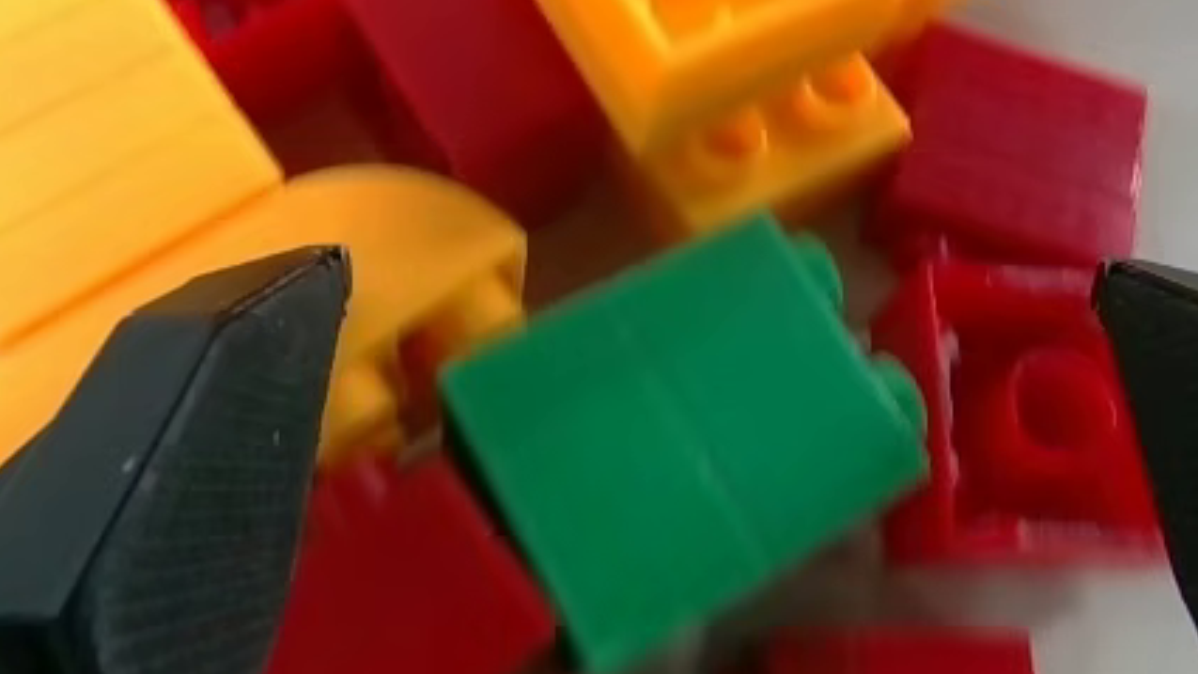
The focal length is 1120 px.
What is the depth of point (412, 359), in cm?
11.4
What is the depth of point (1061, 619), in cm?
12.0
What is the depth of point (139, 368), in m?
0.071
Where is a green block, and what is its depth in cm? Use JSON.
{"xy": [686, 424], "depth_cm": 10.6}
